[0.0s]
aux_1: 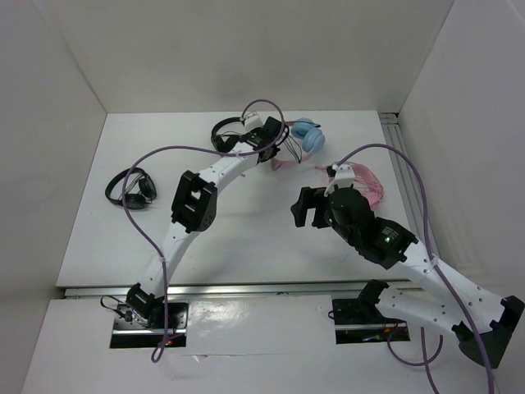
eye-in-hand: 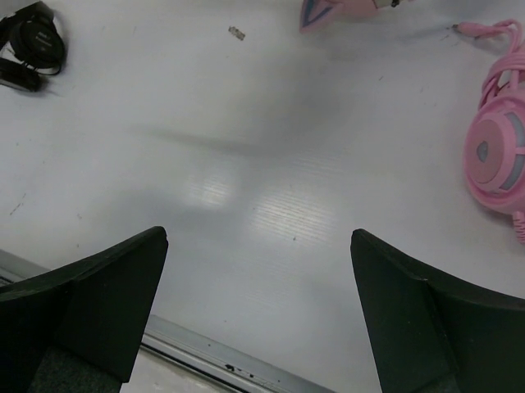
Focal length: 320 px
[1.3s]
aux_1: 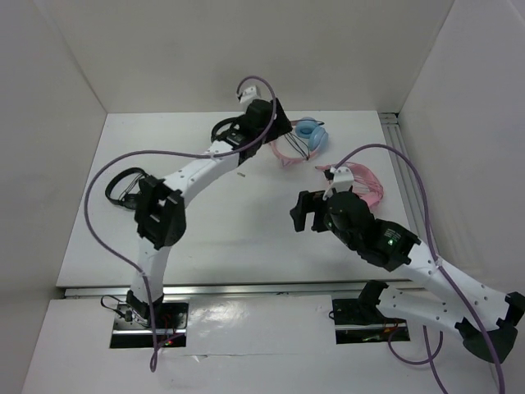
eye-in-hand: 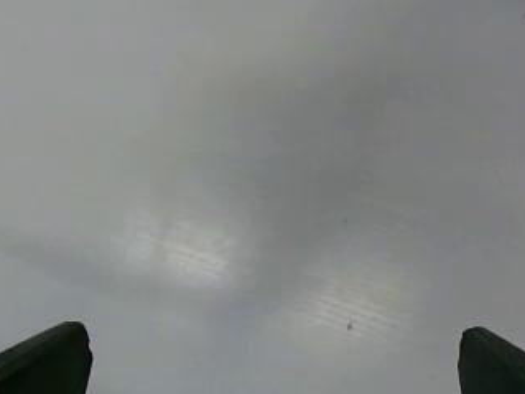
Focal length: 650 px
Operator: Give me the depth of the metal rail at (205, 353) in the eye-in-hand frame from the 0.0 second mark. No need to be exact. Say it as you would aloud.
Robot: thirty-seven centimetres
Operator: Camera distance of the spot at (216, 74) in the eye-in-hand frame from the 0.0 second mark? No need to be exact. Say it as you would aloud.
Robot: forty-three centimetres
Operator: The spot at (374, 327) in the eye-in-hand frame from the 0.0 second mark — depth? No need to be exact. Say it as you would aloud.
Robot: eleven centimetres
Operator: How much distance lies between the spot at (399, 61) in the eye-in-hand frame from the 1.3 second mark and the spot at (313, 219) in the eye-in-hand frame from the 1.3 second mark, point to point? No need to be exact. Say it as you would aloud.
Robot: eleven centimetres
